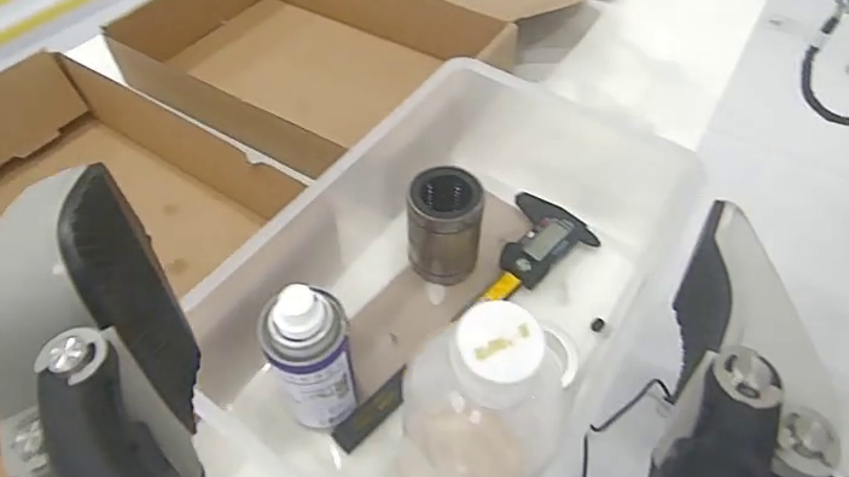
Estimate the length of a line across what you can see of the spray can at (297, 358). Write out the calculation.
Physical size ≈ 3.9 cm
Endpoints: (269, 362), (349, 352)
Size in the image = √((349 − 269)² + (362 − 352)²) = 81 px
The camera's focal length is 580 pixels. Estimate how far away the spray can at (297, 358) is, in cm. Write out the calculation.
Depth = focal length × physical size ÷ size in the image = 580 × 3.9 ÷ 81 = 27.9 cm
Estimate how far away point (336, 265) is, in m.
0.397
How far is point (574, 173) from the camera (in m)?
0.437
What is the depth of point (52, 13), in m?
2.183
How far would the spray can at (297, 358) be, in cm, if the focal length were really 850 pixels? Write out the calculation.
Depth = focal length × physical size ÷ size in the image = 850 × 3.9 ÷ 81 = 40.9 cm
